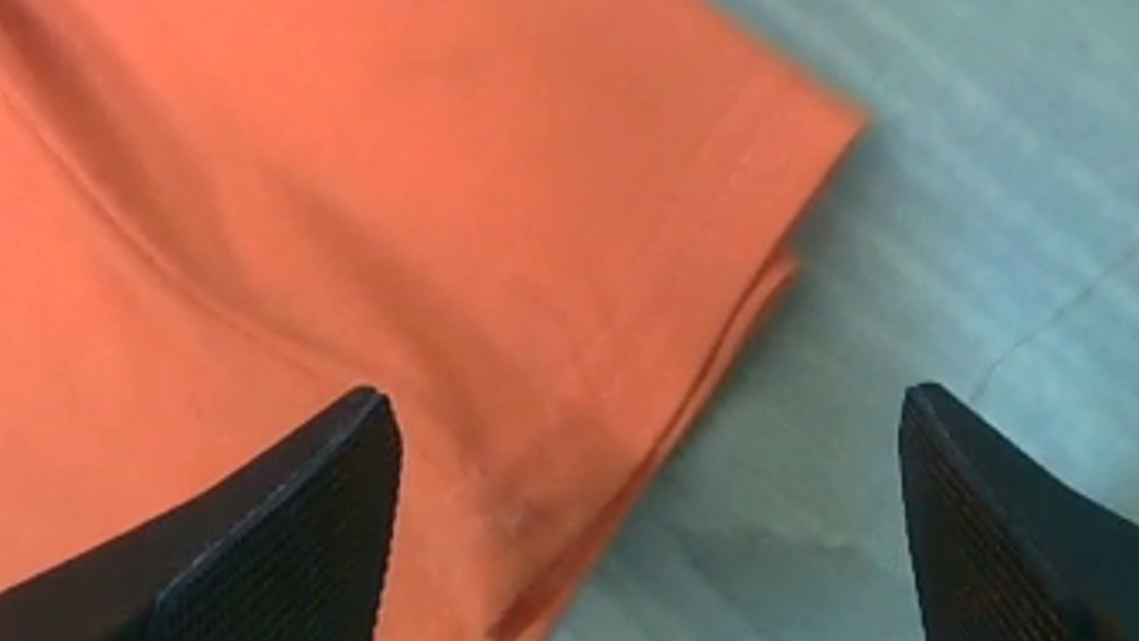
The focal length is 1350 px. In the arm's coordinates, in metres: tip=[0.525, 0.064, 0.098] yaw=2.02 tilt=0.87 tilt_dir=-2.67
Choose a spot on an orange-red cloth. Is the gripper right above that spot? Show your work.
Orange-red cloth: at (110, 83)
Where the gripper would land: (673, 358)
Error right in the image: about -0.096 m
Error up in the image: about 0.048 m
Image right, in the arm's axes = (cos(yaw), sin(yaw)) = (cos(2.02), sin(2.02)) = (-0.434, 0.901)
Image up, in the arm's axes = (-sin(yaw), cos(yaw)) = (-0.901, -0.434)
Move = error right * image right + error up * image up = -0.096 * (-0.434, 0.901) + 0.048 * (-0.901, -0.434) = (-0.002, -0.107) m
Goal = tip + move = (0.525, 0.064) + (-0.002, -0.107) = (0.523, -0.043) m
Distance to move = sqrt((-0.002)^2 + (-0.107)^2) = 0.107 m
Lined up (within 0.02 m)? 0.107 >= 0.02, so no
